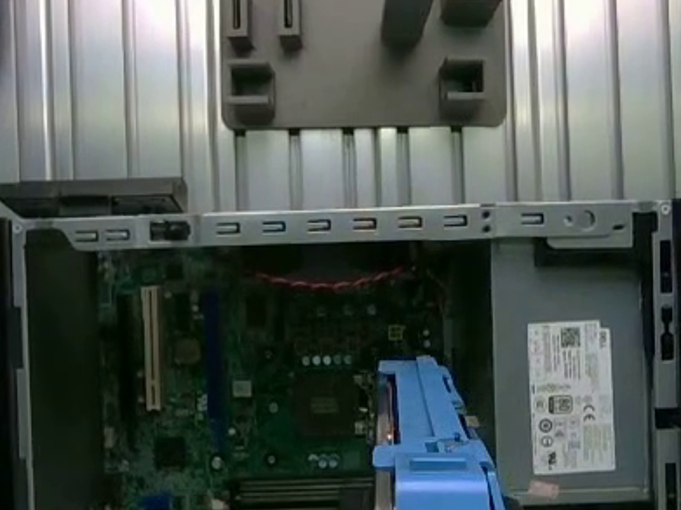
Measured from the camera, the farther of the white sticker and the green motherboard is the green motherboard.
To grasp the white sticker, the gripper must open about 4.3cm.
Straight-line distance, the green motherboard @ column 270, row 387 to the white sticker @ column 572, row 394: 22.4cm.
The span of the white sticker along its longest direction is 7.7cm.
